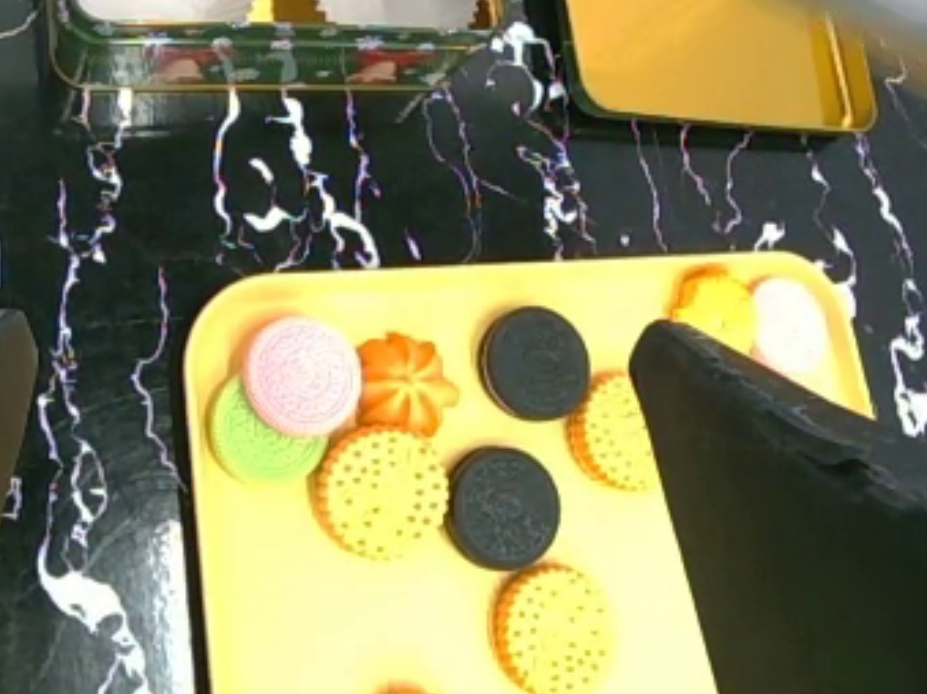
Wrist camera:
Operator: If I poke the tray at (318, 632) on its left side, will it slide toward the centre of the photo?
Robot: yes
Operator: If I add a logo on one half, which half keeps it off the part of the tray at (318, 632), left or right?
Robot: right
